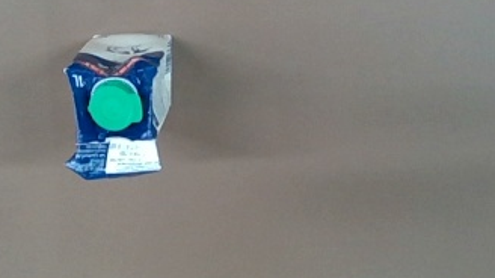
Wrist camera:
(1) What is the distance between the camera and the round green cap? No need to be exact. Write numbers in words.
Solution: Fifteen inches.
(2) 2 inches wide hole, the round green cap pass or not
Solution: Yes.
